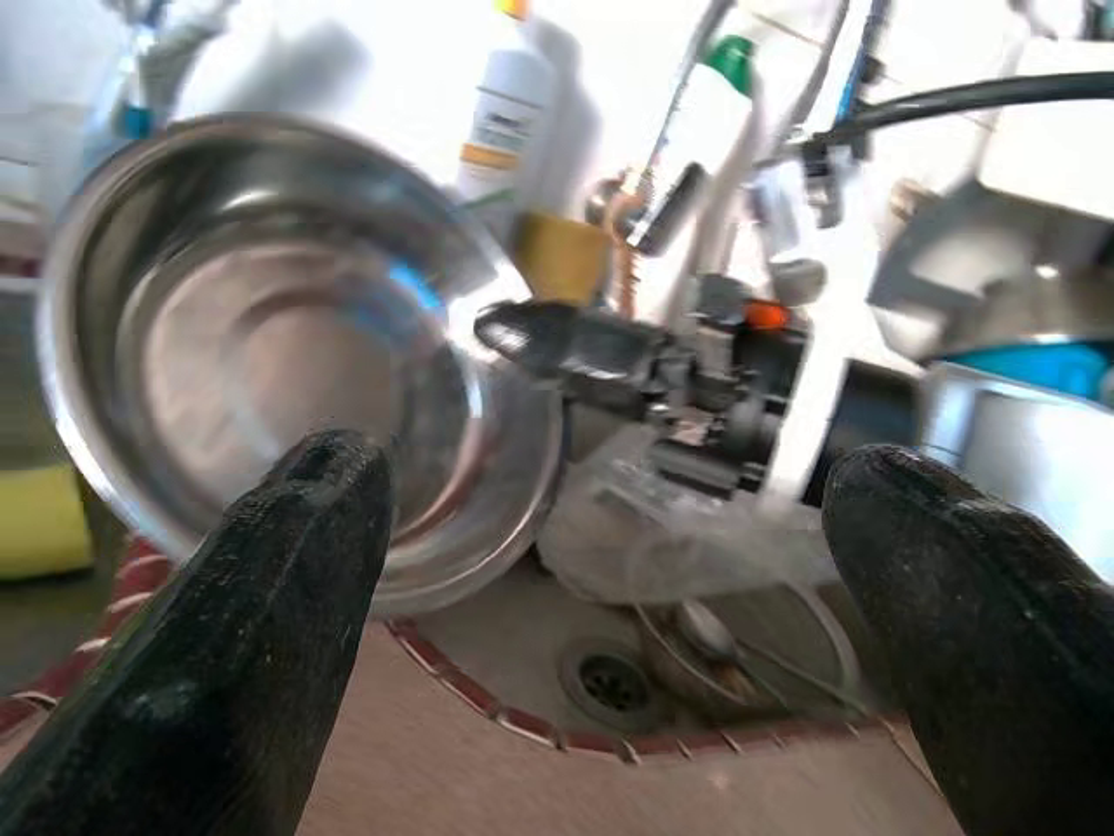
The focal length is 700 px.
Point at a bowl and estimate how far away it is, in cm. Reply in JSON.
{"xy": [261, 286], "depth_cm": 21.0}
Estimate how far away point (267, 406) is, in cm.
20.5
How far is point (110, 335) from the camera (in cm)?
16.6
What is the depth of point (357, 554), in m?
0.087
